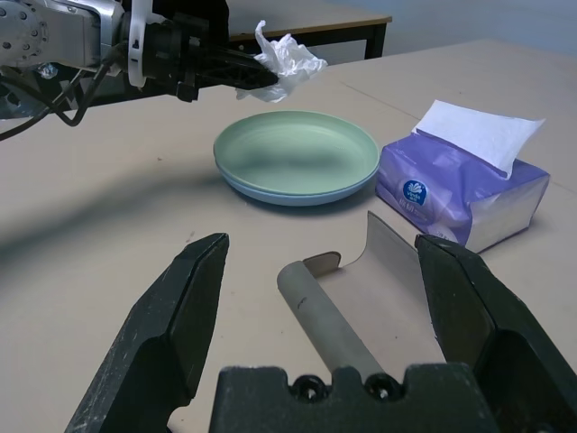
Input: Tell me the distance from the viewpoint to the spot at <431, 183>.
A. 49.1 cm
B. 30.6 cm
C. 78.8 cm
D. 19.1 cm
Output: B.
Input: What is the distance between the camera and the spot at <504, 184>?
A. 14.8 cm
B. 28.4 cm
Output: B.
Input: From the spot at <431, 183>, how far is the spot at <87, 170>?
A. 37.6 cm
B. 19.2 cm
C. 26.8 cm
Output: A.
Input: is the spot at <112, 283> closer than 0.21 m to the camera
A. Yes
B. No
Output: B.
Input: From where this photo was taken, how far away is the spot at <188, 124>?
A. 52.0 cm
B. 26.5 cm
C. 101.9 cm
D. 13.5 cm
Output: A.
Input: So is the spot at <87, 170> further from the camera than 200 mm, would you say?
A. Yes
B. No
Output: A.
